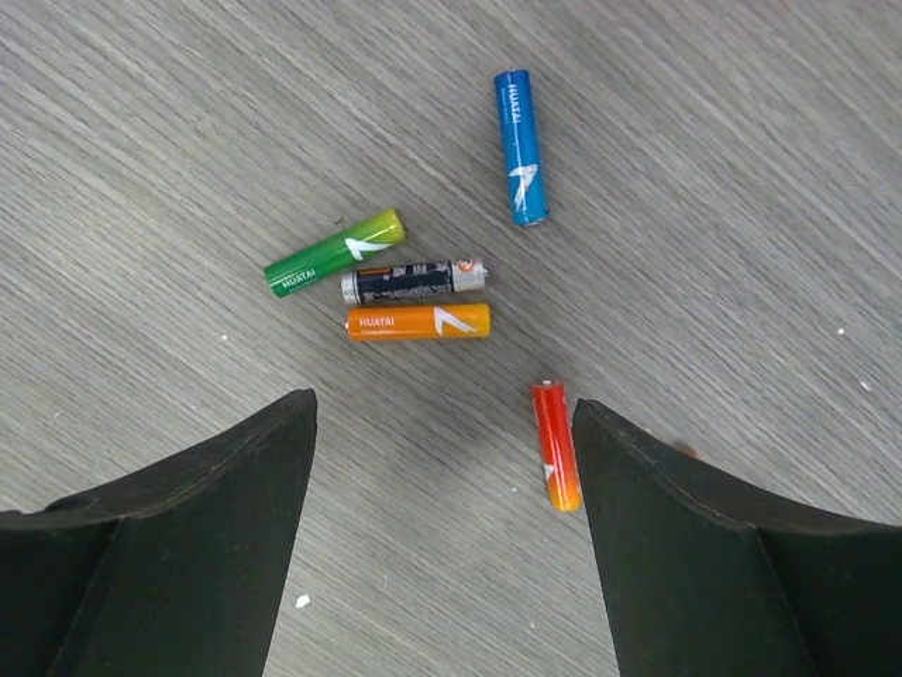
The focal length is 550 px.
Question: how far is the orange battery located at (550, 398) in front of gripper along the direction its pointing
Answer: The fingertips would draw level with the orange battery located at (550, 398) after a forward move of 0.5 in.

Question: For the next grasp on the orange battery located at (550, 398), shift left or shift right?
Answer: In the photo, the orange battery located at (550, 398) is found to the right of the gripper.

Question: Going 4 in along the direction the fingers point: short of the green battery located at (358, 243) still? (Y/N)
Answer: N

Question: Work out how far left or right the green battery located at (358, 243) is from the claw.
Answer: Centering the tool tip on the green battery located at (358, 243) calls for a sideways translation of 1.0 in left.

